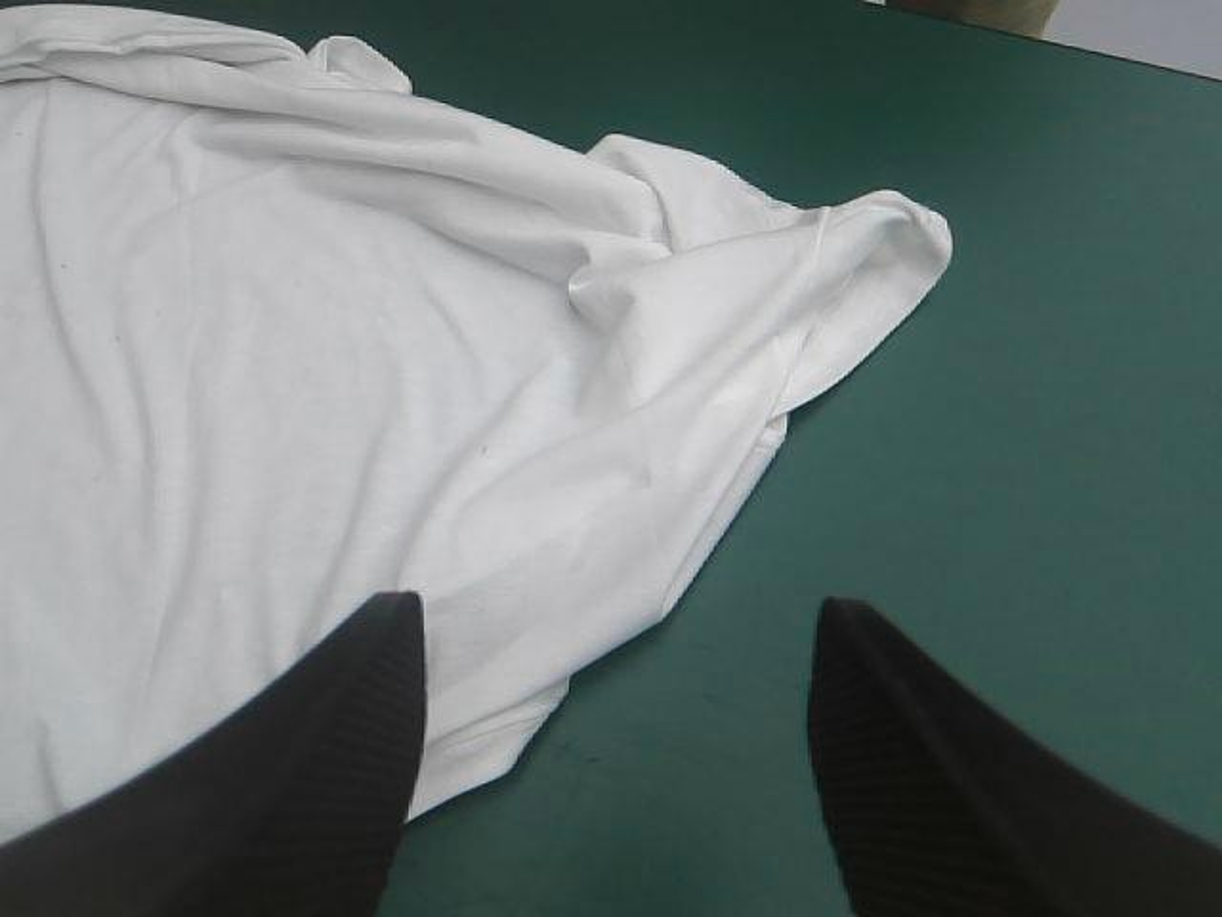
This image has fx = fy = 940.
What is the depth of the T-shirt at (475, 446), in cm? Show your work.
True size ~ 35.0 cm
Edges: (475, 115), (475, 786)
Apparent size = 786 - 115 = 671 px
Depth = focal length * true size / apparent size = 940 * 35.0 / 671 = 49.0 cm
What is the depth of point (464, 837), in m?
0.399
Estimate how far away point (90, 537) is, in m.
0.456
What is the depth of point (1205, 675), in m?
0.417
